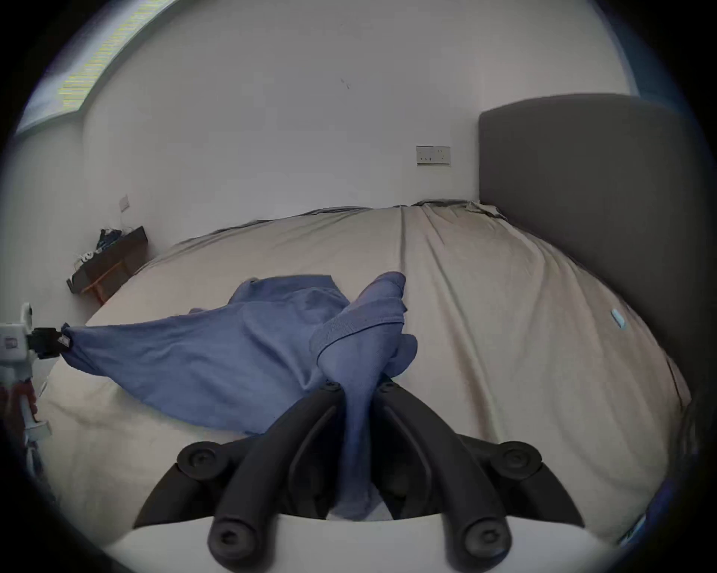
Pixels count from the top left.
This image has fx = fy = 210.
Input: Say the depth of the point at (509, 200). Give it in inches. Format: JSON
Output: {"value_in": 26.8}
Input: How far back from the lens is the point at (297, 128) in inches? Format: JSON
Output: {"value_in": 31.7}
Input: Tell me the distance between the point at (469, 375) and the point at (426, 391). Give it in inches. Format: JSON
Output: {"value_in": 2.4}
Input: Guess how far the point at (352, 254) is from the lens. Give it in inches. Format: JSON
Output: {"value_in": 21.9}
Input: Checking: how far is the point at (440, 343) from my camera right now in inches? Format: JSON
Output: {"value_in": 10.8}
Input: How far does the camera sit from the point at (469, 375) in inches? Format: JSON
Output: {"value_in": 8.7}
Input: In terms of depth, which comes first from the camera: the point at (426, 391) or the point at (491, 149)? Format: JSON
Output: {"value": "point at (426, 391)"}
